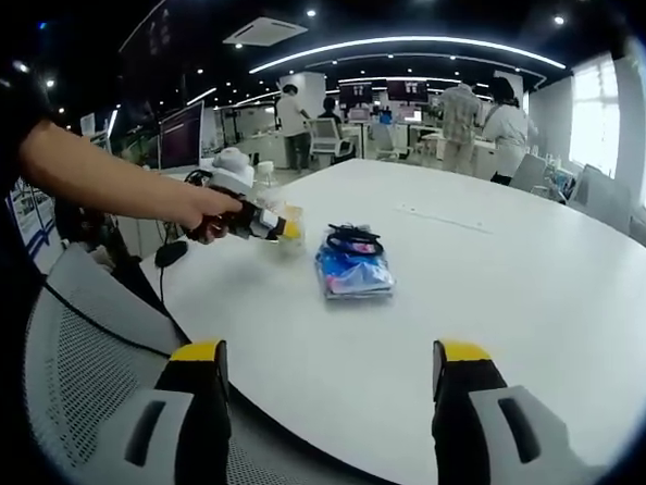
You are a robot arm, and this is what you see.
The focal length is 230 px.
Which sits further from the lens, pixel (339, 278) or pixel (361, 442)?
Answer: pixel (339, 278)
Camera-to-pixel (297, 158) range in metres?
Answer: about 3.870 m
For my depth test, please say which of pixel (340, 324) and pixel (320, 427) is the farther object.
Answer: pixel (340, 324)
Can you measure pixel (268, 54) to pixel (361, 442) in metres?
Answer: about 5.759 m
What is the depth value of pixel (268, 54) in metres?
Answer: about 3.724 m
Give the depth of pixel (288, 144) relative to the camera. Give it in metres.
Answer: about 3.829 m
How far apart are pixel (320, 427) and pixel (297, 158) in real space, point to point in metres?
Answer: about 4.078 m
